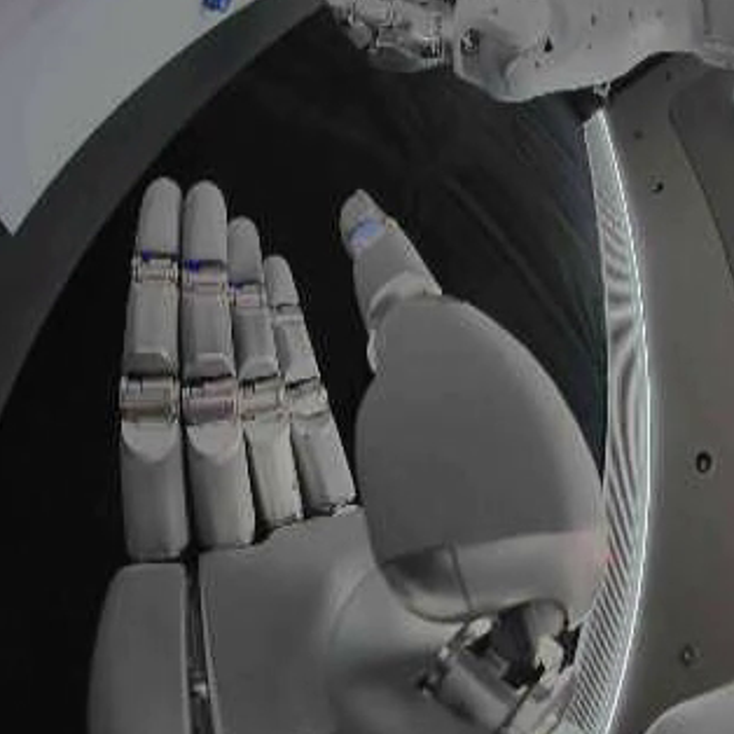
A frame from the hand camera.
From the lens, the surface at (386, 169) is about 79 cm away.
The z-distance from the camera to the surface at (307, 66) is 71 cm.
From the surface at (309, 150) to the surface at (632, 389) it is 151 cm.
